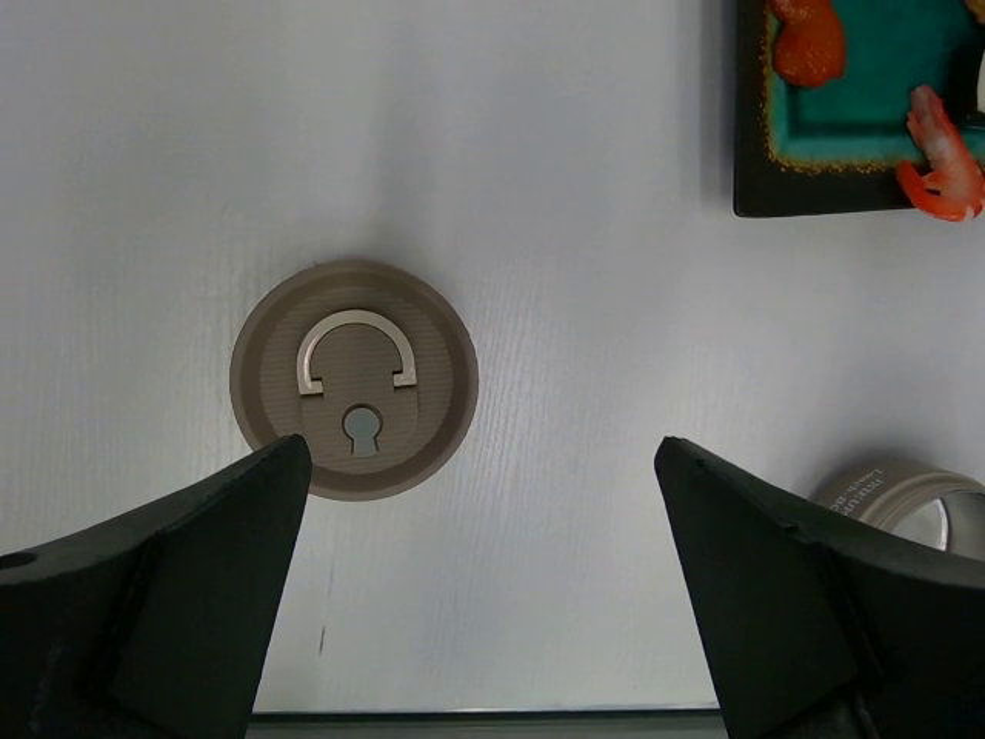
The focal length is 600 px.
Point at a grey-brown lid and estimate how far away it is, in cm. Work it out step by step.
Pixel: (354, 361)
Edges: (260, 304), (453, 452)
Size in the image = sqrt((453 - 260)**2 + (452 - 304)**2) = 243 px
Actual size ~ 11.5 cm
Depth = focal length * actual size / size in the image = 600 * 11.5 / 243 = 28.4 cm
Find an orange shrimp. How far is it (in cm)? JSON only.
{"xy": [948, 193], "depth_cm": 30.7}
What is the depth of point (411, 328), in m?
0.29
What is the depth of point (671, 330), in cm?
32.7
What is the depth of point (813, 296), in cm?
34.0
